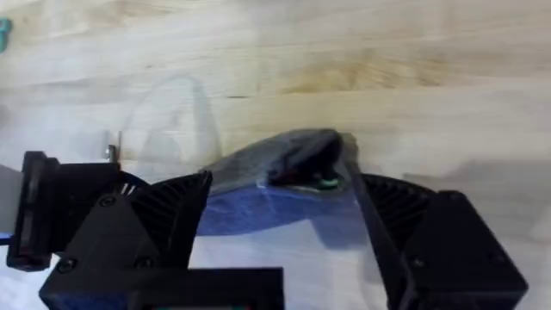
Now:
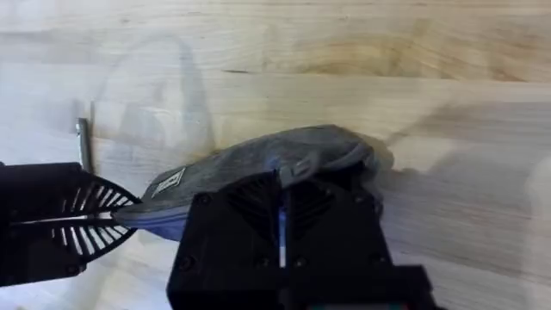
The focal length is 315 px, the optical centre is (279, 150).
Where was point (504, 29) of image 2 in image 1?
[423, 51]
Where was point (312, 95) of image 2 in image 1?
[294, 109]
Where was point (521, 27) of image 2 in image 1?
[434, 49]
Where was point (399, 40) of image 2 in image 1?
[354, 64]
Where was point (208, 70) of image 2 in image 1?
[215, 97]
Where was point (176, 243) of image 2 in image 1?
hidden
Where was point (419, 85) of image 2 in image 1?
[370, 95]
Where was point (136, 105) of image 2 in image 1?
[157, 130]
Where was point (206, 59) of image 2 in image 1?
[213, 90]
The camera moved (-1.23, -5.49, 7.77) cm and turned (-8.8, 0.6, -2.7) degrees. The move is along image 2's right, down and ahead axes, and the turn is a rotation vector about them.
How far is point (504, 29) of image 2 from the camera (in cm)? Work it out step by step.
Match in image 1: (423, 51)
Lens distortion: small
With the camera's turn undone = (423, 51) rotated by (8.8, -0.6, 2.7) degrees = (434, 3)
Disparity in x = 434 − 504 = -70 px
Pixels from centre = 434 − 279 = 155 px
Depth = (focal length × move right − pixels from centre × move ahead) / disparity = (315 × (-1.23) − 155 × 7.77) / (-70) = (-387.45 − 1204.35) / (-70) = -1591.8 / (-70) = 22.7 cm
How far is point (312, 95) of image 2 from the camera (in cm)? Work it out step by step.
Match in image 1: (294, 109)
Lens distortion: small
With the camera's turn undone = (294, 109) rotated by (8.8, -0.6, 2.7) degrees = (294, 59)
Disparity in y = 59 − 95 = -36 px
Pixels from centre = 59 − 150 = -91 px
Depth = (focal length × move down − pixels from centre × move ahead) / disparity = (315 × (-5.49) − (-91) × 7.77) / (-36) = (-1729.35 − (-707.07)) / (-36) = -1022.28 / (-36) = 28.4 cm
